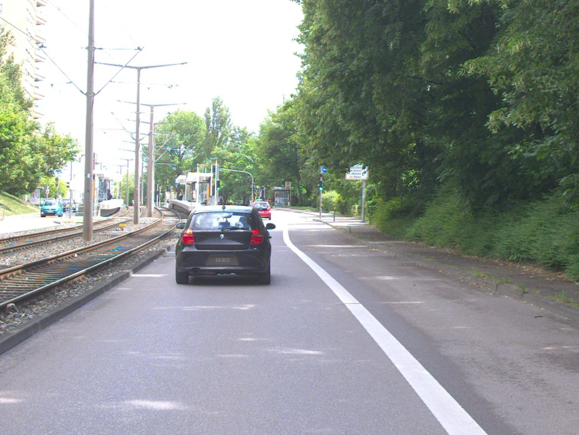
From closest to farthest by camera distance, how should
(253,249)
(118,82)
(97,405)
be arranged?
(97,405)
(253,249)
(118,82)

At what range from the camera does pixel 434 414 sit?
30.2 ft

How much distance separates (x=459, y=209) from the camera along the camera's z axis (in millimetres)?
39873

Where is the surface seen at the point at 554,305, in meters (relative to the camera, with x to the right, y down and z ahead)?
(3.78, 1.24, 18.37)

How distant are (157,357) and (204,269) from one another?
31.8 ft

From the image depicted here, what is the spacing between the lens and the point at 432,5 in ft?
101

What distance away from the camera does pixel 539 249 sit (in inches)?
1060

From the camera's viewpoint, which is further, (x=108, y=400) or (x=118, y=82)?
(x=118, y=82)

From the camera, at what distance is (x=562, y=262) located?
24.5 meters

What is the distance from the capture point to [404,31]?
30280 millimetres

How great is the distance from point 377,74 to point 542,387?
23.7 m

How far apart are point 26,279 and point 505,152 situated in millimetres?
11601

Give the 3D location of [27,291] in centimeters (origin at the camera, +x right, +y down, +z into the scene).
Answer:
(-440, 124, 2156)

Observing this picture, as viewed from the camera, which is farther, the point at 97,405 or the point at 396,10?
the point at 396,10

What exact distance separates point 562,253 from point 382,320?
9.00 meters

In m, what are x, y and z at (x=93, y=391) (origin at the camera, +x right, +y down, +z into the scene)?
(-1.53, 1.36, 10.07)

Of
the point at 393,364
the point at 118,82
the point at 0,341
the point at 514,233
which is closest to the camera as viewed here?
the point at 393,364

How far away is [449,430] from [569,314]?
9.18m

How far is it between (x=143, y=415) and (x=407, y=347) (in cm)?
475

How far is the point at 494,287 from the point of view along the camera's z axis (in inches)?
897

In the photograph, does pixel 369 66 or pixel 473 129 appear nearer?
pixel 369 66

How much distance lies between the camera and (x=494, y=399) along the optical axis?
391 inches

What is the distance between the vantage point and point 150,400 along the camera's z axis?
9.77 meters
